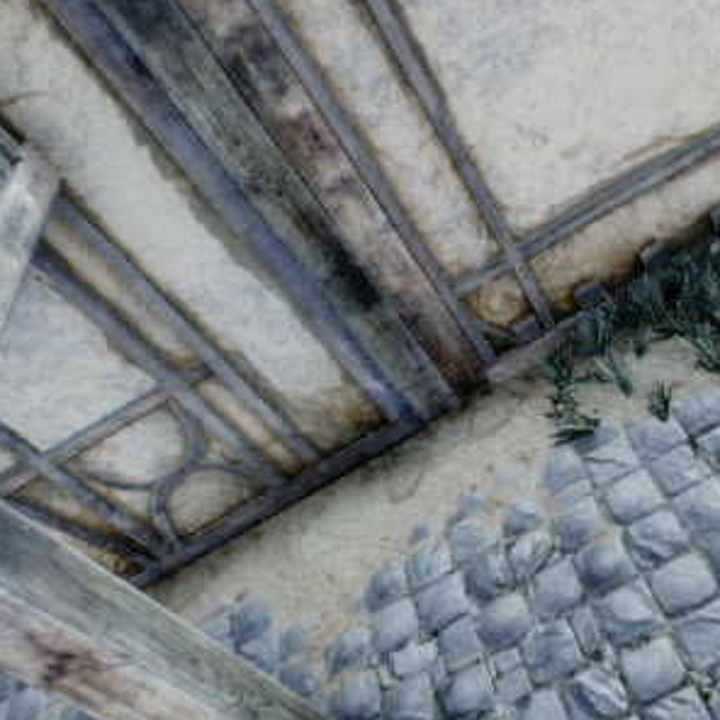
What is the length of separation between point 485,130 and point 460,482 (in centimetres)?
173

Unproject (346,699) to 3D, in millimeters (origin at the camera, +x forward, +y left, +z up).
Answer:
(3463, 41, -1520)

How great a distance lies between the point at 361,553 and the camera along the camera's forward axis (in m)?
4.03

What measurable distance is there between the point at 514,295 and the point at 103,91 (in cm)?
206

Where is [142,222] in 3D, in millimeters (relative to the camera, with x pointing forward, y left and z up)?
(3577, 889, 575)

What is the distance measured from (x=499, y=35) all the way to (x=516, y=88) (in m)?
0.24

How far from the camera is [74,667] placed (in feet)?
7.46

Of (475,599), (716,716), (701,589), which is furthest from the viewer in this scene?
(475,599)

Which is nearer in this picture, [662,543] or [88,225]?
[662,543]

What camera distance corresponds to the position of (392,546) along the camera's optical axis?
12.9 feet

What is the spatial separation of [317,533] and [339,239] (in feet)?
5.36

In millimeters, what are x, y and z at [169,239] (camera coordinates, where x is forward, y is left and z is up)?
(3632, 794, 514)

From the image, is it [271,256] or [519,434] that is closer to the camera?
[271,256]

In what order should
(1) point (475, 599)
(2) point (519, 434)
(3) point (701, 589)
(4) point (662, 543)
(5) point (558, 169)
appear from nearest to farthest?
1. (3) point (701, 589)
2. (4) point (662, 543)
3. (1) point (475, 599)
4. (5) point (558, 169)
5. (2) point (519, 434)

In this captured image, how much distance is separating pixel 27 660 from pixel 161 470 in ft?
7.04

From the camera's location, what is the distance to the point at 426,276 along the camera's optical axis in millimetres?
3906

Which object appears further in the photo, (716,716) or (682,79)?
(682,79)

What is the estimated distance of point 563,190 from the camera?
12.3 feet

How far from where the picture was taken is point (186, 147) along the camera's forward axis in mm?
3378

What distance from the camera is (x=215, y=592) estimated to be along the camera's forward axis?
4449mm

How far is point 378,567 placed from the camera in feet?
12.8

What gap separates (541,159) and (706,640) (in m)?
2.26

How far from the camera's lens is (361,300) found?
3889mm
